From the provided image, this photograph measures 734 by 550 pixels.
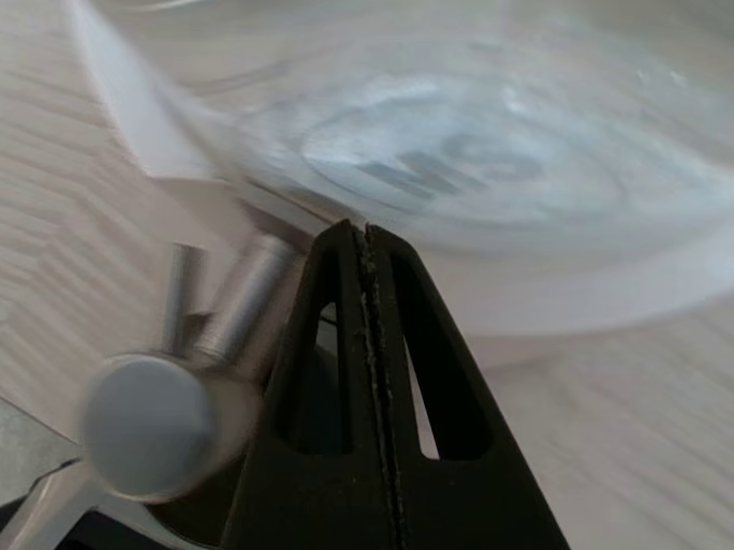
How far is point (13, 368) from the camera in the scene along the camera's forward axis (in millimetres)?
391

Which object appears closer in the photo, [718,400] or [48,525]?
[718,400]

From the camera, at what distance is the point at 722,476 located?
35.2 cm

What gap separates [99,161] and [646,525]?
0.362m

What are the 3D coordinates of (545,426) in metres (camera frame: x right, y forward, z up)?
(0.090, 0.361, -0.077)

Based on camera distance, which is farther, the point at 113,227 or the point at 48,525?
the point at 48,525

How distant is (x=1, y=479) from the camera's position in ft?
3.650

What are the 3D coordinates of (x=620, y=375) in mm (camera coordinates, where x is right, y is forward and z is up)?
(127, 363, -51)

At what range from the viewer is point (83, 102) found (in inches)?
16.22

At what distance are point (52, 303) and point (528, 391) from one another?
0.277 metres

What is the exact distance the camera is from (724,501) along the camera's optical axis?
351 millimetres

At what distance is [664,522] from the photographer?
350mm

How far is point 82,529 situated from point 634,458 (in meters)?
0.785

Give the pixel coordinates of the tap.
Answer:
(153, 425)

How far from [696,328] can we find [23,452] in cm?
110.1

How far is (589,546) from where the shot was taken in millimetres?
351

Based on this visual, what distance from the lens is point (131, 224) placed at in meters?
0.396
